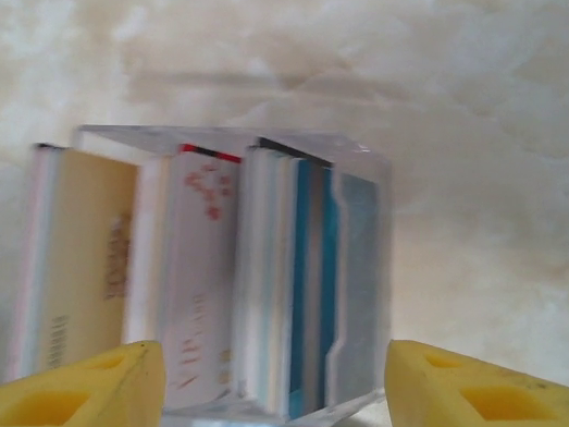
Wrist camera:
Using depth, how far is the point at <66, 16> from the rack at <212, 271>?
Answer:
7.9 in
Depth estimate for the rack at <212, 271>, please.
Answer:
6.0 in
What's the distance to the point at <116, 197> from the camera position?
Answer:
6.3 in
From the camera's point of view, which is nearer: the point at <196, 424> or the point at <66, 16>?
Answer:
The point at <196, 424>
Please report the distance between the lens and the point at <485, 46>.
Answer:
7.6 in
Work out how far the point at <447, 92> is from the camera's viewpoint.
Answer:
7.6 in
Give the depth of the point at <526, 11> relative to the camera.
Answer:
7.5 in
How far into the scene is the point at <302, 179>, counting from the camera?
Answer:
5.9 in
